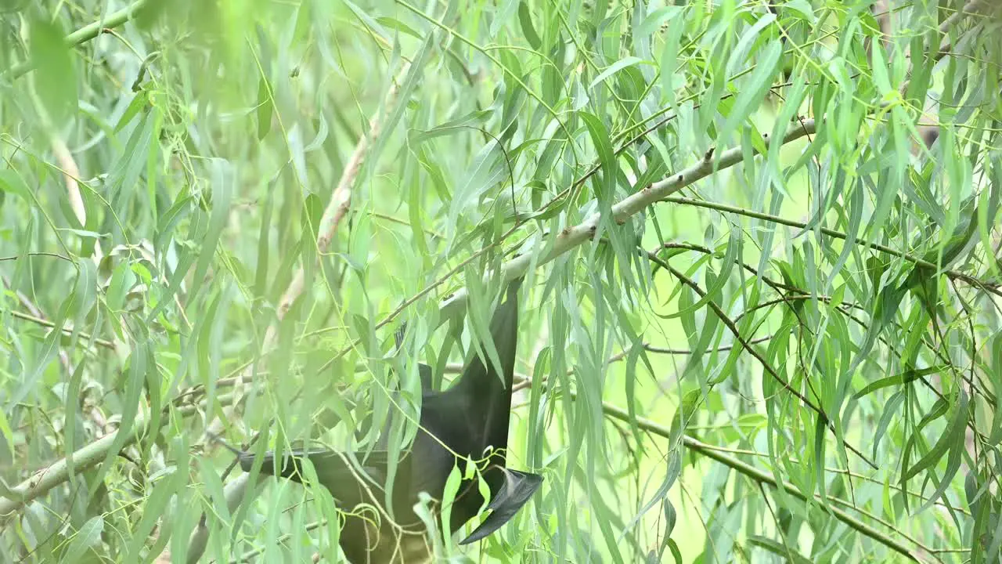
Q: how far away is the bat at 427,460 from the camera in this shot
Reply in plain English.
A: Maybe 1.21 metres.
Q: i need the depth for pixel 481,407
Reply in plain English.
A: Somewhere near 1.23 metres.
Q: I'd like the distance from the camera to pixel 465,416. Reply in plain English.
A: The depth is 1.23 metres.
Q: Taking depth into account, what's the distance between pixel 51,287 and pixel 58,72? Reply in plain English.
A: Roughly 0.93 metres.
